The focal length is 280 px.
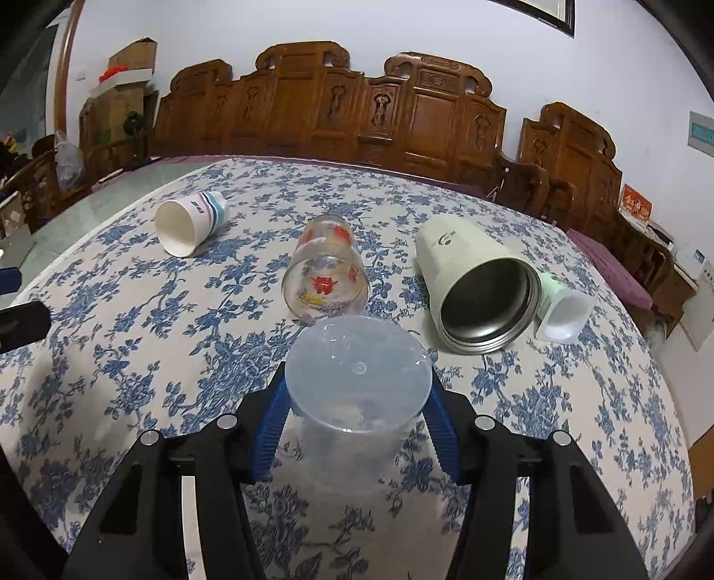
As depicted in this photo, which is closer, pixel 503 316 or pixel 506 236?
pixel 503 316

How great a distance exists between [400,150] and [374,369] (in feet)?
4.216

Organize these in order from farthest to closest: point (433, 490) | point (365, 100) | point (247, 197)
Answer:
point (365, 100)
point (247, 197)
point (433, 490)

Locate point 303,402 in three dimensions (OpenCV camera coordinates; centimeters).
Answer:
(-1.7, 3.3, 8.4)

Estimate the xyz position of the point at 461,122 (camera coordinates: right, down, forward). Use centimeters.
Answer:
(49.4, -83.1, 102.2)

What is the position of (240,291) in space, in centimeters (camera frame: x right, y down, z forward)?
(-10.7, -0.8, 24.1)

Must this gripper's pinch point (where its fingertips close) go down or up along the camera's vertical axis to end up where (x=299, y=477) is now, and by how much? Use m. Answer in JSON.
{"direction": "down", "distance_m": 0.063}

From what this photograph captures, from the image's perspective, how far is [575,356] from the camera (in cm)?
22.4

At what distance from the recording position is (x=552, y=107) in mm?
841

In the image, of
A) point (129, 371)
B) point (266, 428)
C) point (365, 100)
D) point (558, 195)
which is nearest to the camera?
point (266, 428)

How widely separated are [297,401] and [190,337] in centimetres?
15.6

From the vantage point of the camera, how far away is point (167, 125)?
1.221m

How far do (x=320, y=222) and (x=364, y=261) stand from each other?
79 mm

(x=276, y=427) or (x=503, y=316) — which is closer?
(x=276, y=427)

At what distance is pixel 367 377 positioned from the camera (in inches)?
3.67

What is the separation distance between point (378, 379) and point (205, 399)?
0.129m

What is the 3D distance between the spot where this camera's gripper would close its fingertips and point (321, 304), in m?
0.112

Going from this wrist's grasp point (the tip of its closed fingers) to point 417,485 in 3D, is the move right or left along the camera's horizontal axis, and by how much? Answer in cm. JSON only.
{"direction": "right", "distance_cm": 3.5}

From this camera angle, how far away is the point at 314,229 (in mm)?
231

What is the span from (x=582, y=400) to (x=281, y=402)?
0.860 ft

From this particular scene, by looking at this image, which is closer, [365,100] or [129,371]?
[129,371]

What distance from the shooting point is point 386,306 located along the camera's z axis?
0.251 metres

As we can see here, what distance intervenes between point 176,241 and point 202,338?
15.4 centimetres

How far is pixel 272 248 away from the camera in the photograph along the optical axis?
305mm

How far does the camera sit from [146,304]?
0.208 m

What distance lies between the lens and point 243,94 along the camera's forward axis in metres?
1.110

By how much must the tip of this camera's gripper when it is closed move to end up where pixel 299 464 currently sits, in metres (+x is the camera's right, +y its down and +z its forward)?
(-0.033, 0.057, 0.005)
